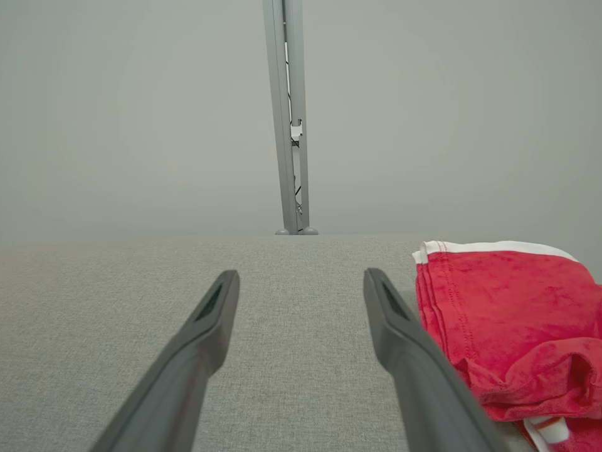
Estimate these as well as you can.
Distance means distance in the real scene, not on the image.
distance from the spot at pixel (398, 145) to the spot at pixel (333, 430) is roughly 0.645 m
The spot at pixel (349, 119) lies at roughly 0.716 m from the camera.
From the lens, the spot at pixel (283, 228) is about 0.799 m away.
Between the spot at pixel (349, 119) and the spot at pixel (283, 228), the distance is 0.301 m.
The distance separating the spot at pixel (411, 179) and the spot at pixel (347, 316) is roughly 0.530 m.
Of the spot at pixel (333, 430) and the spot at pixel (398, 145), the one with the larger depth is the spot at pixel (398, 145).
